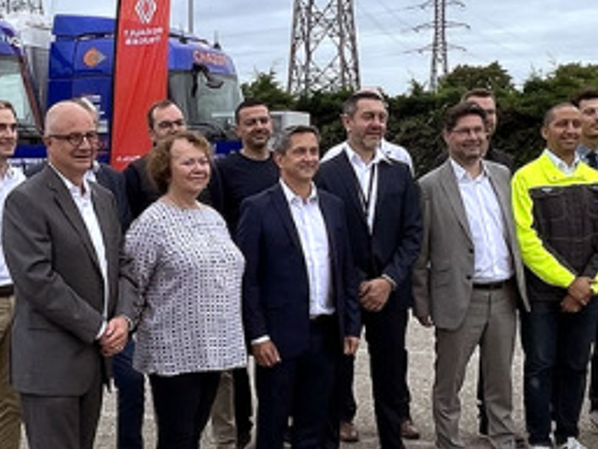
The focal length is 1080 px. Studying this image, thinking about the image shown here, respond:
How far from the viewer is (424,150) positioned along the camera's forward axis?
902 inches

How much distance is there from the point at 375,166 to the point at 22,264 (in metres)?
2.11

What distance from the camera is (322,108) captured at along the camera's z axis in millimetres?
23745

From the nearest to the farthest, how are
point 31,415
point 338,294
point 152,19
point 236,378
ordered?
point 31,415 → point 338,294 → point 236,378 → point 152,19

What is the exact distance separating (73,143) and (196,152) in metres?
0.52

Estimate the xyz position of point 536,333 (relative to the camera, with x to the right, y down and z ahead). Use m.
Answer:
(1.18, 0.54, 5.31)

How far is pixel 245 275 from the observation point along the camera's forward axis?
4.50 m

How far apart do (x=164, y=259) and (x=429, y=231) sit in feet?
5.37

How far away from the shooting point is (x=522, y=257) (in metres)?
5.26

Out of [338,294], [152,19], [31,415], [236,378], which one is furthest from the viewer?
[152,19]

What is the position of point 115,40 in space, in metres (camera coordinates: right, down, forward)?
(-2.57, -2.56, 15.51)

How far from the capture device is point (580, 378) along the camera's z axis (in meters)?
5.41

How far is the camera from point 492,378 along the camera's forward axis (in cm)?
532

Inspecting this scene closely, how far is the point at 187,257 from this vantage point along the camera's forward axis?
4120mm

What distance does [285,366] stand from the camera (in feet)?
14.8

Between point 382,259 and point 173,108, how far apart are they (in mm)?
1354

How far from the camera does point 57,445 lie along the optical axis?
146 inches

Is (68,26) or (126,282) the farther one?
(68,26)

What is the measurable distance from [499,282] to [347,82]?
27.7 metres

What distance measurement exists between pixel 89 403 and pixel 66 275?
471 mm

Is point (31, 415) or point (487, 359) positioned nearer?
point (31, 415)

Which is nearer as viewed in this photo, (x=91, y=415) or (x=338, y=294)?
(x=91, y=415)

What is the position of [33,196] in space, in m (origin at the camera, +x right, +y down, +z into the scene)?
(-0.91, -0.09, 3.76)
